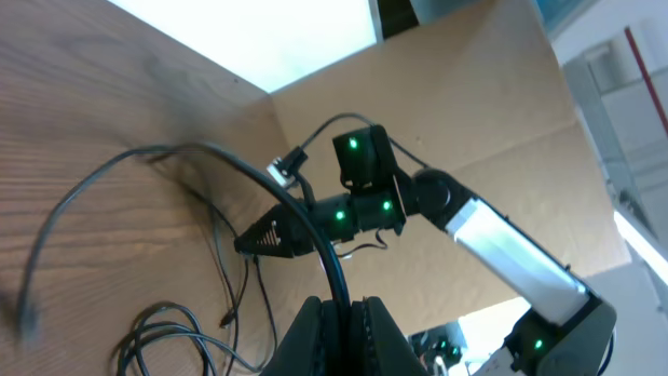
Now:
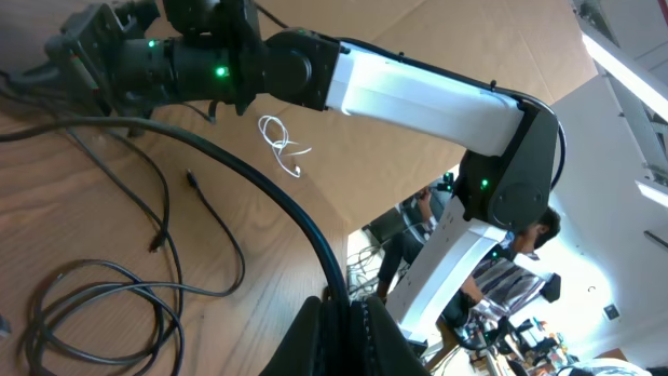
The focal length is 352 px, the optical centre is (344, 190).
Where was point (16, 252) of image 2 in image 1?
[137, 274]
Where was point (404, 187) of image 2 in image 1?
[427, 317]
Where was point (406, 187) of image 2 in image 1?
[429, 318]
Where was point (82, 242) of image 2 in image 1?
[175, 281]
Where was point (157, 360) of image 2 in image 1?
out of view
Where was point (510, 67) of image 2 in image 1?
[548, 234]
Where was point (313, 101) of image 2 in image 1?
moved
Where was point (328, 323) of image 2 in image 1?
on the gripper
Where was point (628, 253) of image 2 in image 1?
out of view
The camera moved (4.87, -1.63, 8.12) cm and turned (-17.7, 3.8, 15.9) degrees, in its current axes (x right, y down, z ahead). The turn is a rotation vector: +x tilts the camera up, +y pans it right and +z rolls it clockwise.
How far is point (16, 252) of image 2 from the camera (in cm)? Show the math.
Match in image 1: (137, 274)
Lens distortion: small
With the camera's turn undone = (137, 274) rotated by (17.7, -3.8, -15.9) degrees = (132, 222)
Shift in x = 132 - 16 = 116 px
Pixels from centre = 132 - 344 = -212 px
Depth = (focal length · move right - pixels from centre · move ahead) / shift = (352 · 4.87 - (-212) · 8.12) / 116 = (1714.24 - (-1721.44)) / 116 = 3435.68 / 116 = 29.6 cm
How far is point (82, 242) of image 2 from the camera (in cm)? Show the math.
Match in image 1: (175, 281)
Lens distortion: small
With the camera's turn undone = (175, 281) rotated by (17.7, -3.8, -15.9) degrees = (171, 218)
Shift in x = 171 - 82 = 89 px
Pixels from centre = 171 - 344 = -173 px
Depth = (focal length · move right - pixels from centre · move ahead) / shift = (352 · 4.87 - (-173) · 8.12) / 89 = (1714.24 - (-1404.76)) / 89 = 3119 / 89 = 35.0 cm
